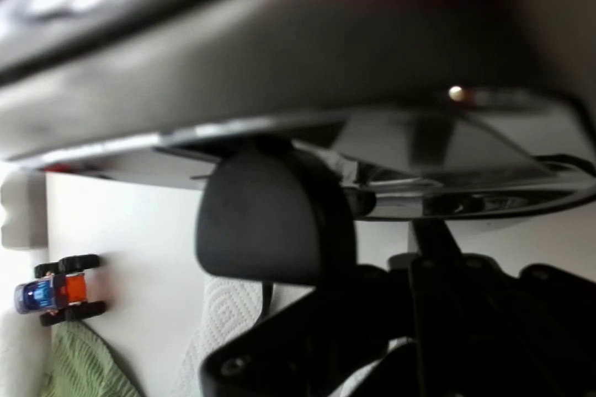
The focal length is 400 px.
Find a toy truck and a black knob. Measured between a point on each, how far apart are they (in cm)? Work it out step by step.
Toy truck: at (60, 289), depth ≈ 30.6 cm
Black knob: at (259, 220), depth ≈ 8.1 cm
Difference across the image ≈ 21.3 cm
Depth difference = 30.6 − 8.1 = 22.5 cm
Total distance = √(difference across the image² + depth difference²) = √(21.3² + 22.5²) = 31.0 cm
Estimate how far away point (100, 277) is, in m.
0.343
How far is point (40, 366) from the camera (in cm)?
36.6
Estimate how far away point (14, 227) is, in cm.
37.3
